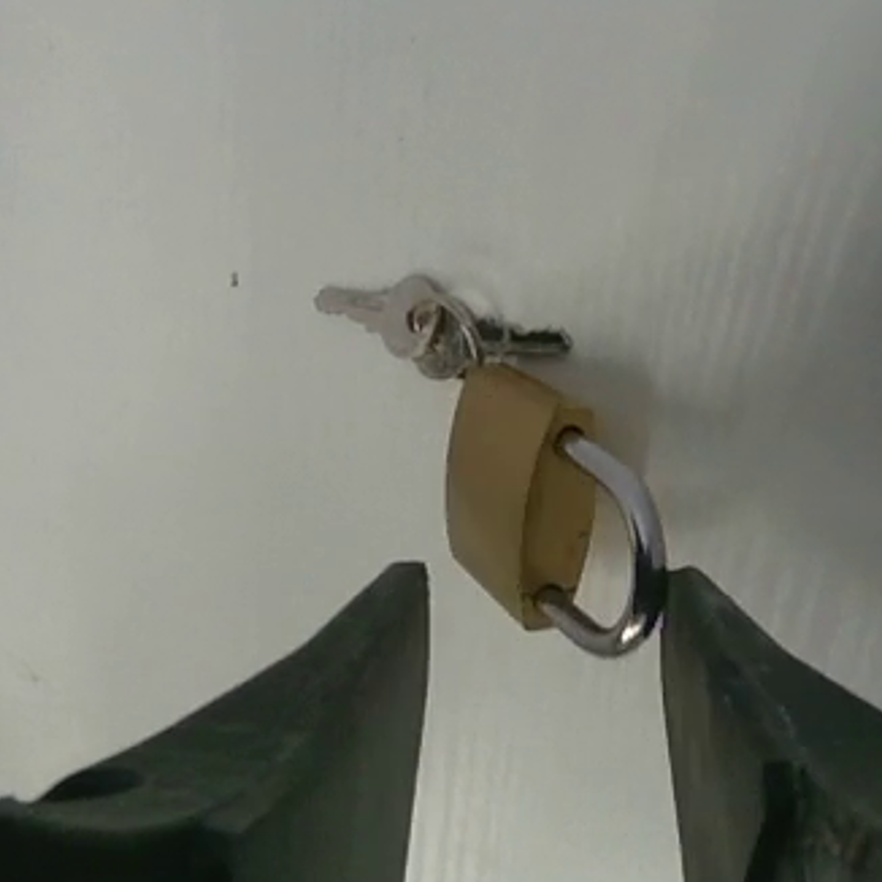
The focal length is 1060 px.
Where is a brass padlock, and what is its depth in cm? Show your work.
Pixel: (526, 469)
Edges: (555, 390), (555, 626)
Apparent size = 626 - 390 = 236 px
True size ≈ 3.7 cm
Distance = focal length · true size / apparent size = 1060 · 3.7 / 236 = 16.6 cm
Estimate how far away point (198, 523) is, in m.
0.256
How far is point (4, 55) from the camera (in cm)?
26.5
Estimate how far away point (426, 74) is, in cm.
18.4
